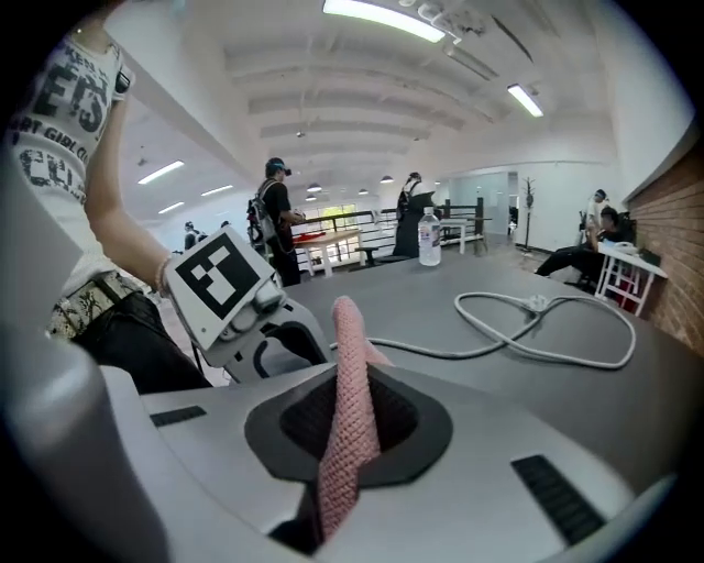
The photo places the surface at 337,135 at a depth of 3552 millimeters.
In this image, the depth of the surface at 492,381 is roughly 151 millimeters.
From the lens, the surface at 405,386 is about 70 millimeters away.
Comparing the surface at 316,312 and the surface at 472,319, the smaller distance from the camera belongs to the surface at 472,319.
